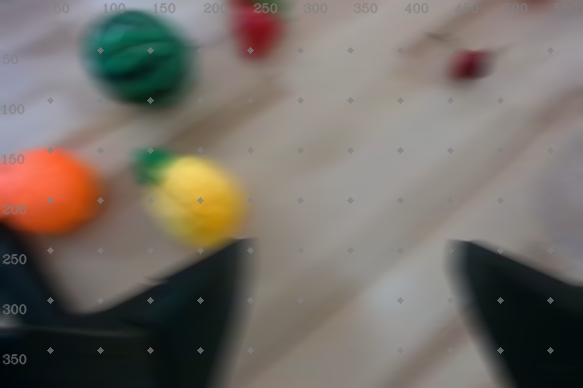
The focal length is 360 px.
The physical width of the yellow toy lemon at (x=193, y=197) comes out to 4.7 cm.
